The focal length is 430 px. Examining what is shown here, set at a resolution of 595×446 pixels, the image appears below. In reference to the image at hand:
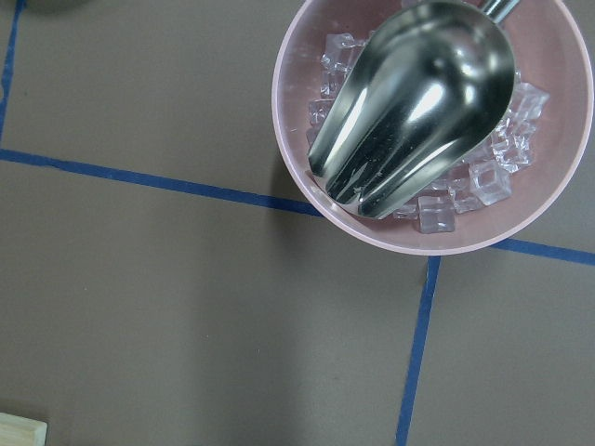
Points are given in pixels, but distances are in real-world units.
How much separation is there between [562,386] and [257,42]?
1.282ft

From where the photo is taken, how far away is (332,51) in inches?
12.83

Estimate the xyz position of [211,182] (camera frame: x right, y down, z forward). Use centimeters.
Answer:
(-7.6, -3.4, 37.6)

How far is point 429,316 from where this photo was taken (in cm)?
36.5

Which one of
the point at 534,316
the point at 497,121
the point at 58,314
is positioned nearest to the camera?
the point at 497,121

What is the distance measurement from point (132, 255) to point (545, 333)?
35.9cm

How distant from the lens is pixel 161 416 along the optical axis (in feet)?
1.243

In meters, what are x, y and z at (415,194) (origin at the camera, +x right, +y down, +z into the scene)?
(0.080, -0.019, 0.297)

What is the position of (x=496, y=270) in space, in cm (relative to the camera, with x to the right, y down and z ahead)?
(16.7, 4.1, 36.1)

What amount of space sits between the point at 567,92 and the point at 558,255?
0.461 feet

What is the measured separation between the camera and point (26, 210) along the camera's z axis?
386mm

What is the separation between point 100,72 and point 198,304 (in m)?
0.224

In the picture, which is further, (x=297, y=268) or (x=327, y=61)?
(x=297, y=268)

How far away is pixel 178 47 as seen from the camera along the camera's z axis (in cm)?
37.7

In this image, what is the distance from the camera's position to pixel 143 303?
38.0cm

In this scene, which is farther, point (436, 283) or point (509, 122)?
point (436, 283)

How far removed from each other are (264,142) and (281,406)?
22.9 centimetres

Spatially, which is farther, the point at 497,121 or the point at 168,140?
the point at 168,140

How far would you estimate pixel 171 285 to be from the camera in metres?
0.378

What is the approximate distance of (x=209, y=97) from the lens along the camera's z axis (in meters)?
0.376

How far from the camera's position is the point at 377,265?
36.7 centimetres

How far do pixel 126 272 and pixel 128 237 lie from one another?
31 mm

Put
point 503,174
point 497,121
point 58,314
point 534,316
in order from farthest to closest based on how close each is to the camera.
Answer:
point 58,314, point 534,316, point 503,174, point 497,121
